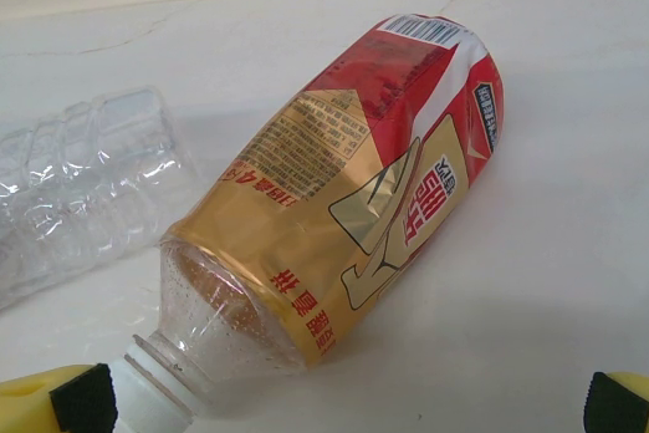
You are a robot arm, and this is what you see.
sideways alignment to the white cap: left by 53 mm
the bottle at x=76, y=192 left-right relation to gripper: left
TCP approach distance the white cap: 27 mm
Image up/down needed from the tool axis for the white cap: down
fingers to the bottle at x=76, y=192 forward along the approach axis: 109 mm
